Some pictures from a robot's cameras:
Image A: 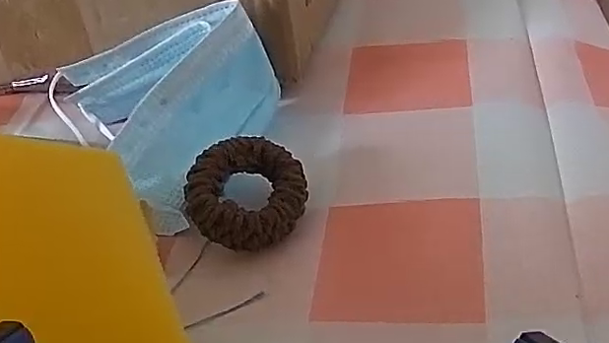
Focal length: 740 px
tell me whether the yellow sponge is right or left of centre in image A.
left
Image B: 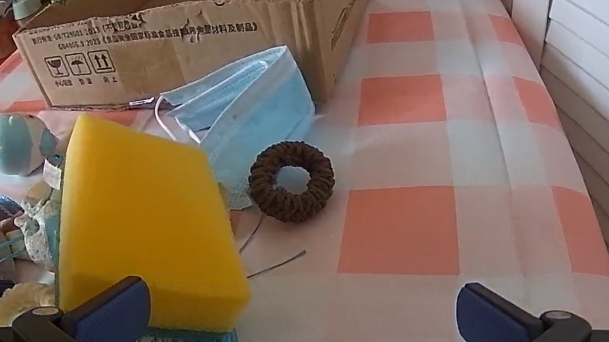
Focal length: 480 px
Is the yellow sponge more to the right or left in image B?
left
